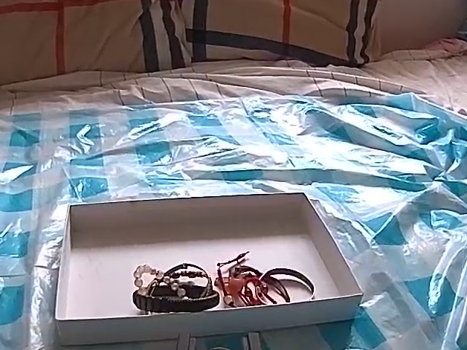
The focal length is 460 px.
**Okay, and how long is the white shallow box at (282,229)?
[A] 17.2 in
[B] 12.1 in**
[B]

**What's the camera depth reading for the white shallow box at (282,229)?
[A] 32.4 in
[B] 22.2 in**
[B]

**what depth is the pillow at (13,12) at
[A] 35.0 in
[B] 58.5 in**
[A]

